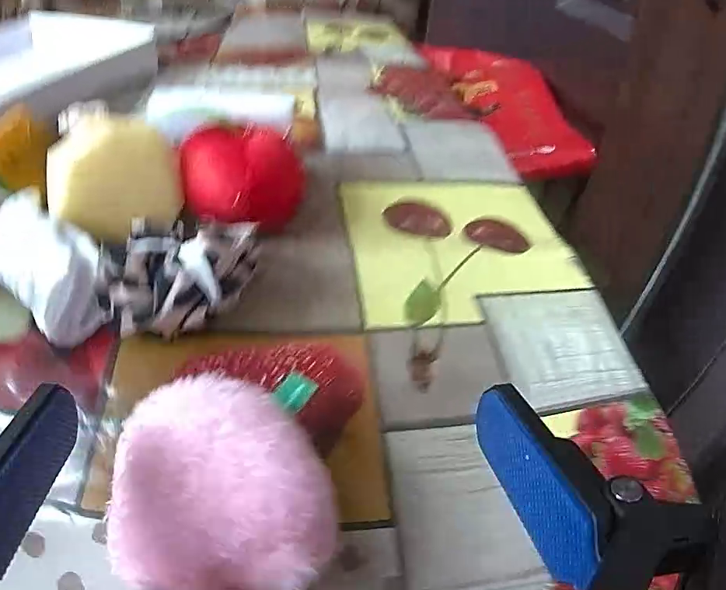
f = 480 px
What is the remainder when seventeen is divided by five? The remainder is two.
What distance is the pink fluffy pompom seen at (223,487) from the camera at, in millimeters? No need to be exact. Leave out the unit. 106
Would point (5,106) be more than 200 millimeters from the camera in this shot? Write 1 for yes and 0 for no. 1
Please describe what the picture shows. The picture shows a gripper above a table with a fruit-patterned covering, on which a fluffy pink object, a red rounded object, a pale yellow object and several other items are placed.
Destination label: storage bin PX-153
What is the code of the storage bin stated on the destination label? PX-153
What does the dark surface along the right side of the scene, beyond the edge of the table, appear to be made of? It appears to be made of wood.
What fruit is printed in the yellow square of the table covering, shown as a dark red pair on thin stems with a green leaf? A pair of cherries
